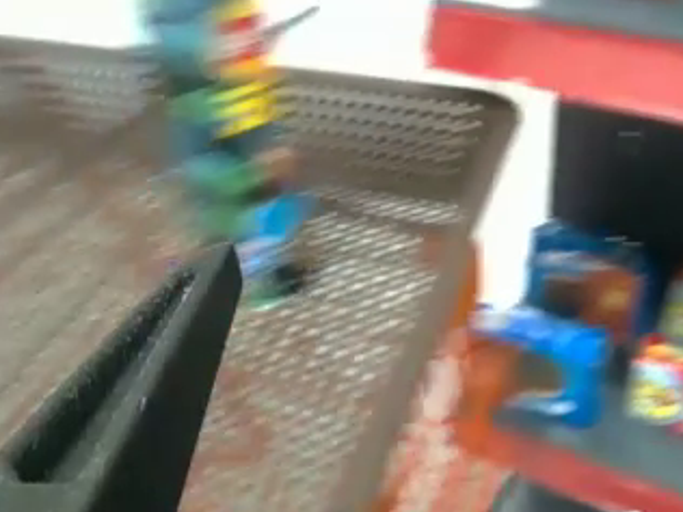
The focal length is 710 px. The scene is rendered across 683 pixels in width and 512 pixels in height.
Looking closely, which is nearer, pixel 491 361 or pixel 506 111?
pixel 506 111

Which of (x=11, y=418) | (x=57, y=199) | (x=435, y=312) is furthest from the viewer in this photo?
(x=57, y=199)

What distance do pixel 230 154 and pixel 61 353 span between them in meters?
0.164

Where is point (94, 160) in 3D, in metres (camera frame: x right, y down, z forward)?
(-0.176, -0.068, 0.563)

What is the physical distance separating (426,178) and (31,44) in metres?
0.301

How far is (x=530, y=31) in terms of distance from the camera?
0.428 metres

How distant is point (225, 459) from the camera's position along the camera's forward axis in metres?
0.367

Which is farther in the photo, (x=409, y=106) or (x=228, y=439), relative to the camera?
(x=409, y=106)

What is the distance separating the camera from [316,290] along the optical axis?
1.467 feet

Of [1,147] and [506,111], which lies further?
[1,147]

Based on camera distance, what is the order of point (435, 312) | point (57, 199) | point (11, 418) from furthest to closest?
1. point (57, 199)
2. point (11, 418)
3. point (435, 312)

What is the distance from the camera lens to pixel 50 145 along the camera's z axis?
22.94 inches

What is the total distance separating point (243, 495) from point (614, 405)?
45.9 cm

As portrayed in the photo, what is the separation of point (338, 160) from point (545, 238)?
0.320 metres

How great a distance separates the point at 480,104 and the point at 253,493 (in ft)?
0.880

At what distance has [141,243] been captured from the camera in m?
0.497

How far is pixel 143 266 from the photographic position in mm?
480

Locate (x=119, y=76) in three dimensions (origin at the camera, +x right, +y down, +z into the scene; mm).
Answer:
(-152, -125, 549)

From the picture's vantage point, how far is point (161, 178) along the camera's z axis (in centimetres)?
53.8

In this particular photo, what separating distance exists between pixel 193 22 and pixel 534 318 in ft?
1.471

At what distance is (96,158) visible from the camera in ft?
1.851

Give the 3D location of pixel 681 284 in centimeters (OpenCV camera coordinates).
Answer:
(34.1, 2.6, 68.0)

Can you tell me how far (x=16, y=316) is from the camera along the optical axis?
0.469m
